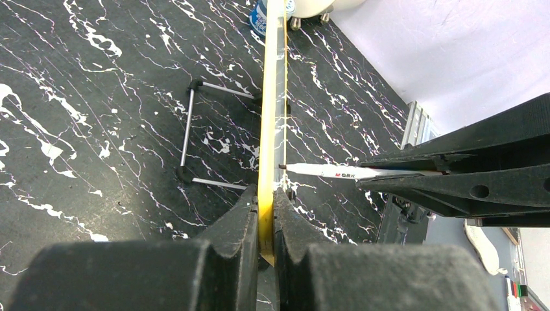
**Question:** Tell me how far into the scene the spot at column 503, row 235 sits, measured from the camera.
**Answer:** In camera coordinates, the spot at column 503, row 235 has a depth of 82 cm.

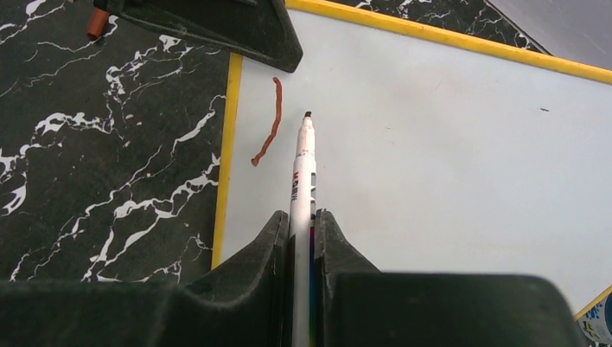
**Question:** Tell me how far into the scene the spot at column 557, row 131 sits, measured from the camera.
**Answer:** In camera coordinates, the spot at column 557, row 131 has a depth of 22 cm.

